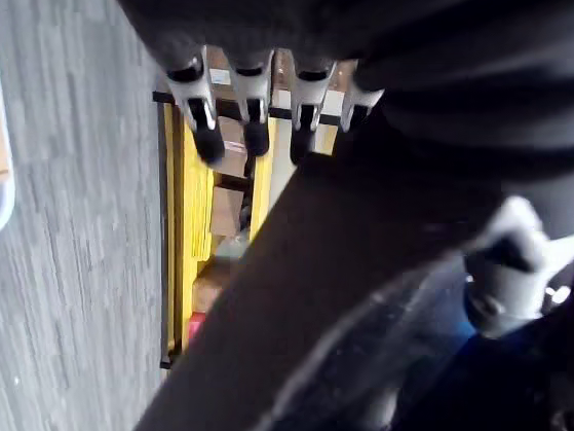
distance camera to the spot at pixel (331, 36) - 3 inches
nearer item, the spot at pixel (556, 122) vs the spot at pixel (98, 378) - the spot at pixel (556, 122)
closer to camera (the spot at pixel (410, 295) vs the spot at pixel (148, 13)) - the spot at pixel (148, 13)
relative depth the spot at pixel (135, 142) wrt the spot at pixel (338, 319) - 49 inches
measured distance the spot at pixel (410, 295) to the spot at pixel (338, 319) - 1 inch
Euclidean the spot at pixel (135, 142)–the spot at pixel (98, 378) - 40 inches
